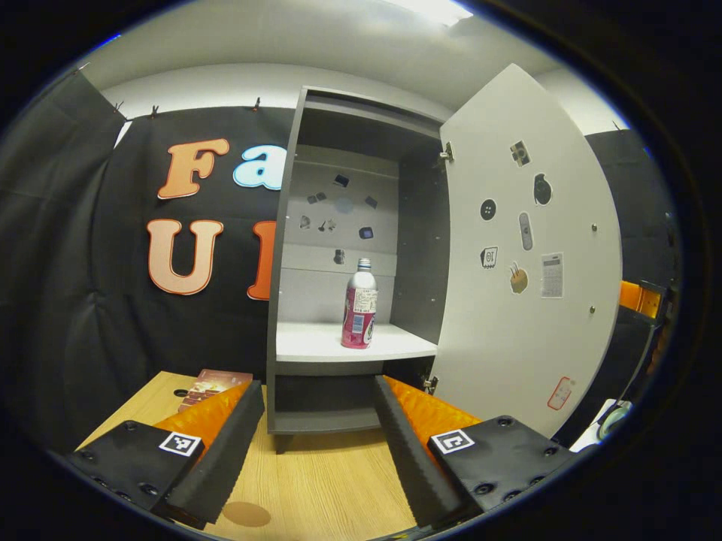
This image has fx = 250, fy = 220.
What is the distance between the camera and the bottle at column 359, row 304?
18.6 in
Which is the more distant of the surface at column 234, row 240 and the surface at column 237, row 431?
The surface at column 234, row 240
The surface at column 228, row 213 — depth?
29.1 in
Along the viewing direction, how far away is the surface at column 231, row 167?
29.5 in
